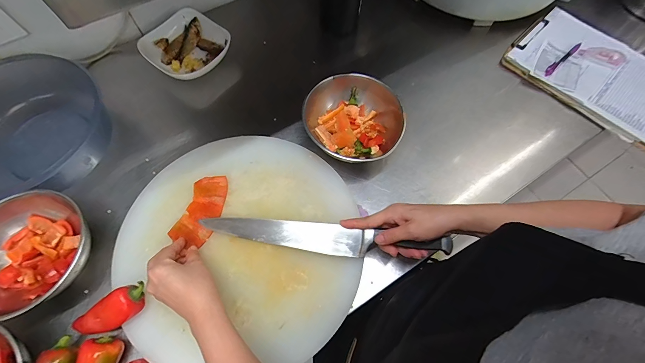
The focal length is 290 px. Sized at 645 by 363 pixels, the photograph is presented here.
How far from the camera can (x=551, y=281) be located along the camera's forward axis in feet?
0.680

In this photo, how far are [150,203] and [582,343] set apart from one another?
532mm

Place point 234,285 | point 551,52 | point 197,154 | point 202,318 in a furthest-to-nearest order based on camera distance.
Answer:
point 551,52, point 197,154, point 234,285, point 202,318

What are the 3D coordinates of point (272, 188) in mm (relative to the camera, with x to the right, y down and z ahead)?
(-83, 12, 487)

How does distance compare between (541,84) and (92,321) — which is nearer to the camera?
(92,321)

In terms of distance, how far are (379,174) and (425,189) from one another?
3.37 inches

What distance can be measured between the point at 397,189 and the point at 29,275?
57.3 cm

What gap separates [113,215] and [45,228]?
3.45 inches

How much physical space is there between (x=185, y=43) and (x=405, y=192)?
0.537 m

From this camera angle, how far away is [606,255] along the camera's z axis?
0.201 m

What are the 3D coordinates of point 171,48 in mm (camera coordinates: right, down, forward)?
(-308, -272, 603)

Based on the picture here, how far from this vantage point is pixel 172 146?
0.536 meters

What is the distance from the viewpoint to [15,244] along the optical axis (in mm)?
438

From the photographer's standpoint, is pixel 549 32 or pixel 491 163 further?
pixel 549 32

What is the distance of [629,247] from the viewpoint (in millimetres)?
204

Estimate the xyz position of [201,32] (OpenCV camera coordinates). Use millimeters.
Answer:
(-251, -309, 612)

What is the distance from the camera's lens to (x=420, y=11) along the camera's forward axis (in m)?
0.694

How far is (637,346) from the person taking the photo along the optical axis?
15.7cm

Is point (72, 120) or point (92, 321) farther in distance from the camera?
point (72, 120)

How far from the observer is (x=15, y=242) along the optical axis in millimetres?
439

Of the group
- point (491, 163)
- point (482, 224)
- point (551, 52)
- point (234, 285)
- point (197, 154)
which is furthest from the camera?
point (551, 52)

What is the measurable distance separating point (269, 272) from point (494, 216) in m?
0.315

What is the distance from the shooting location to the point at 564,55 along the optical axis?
2.046 ft
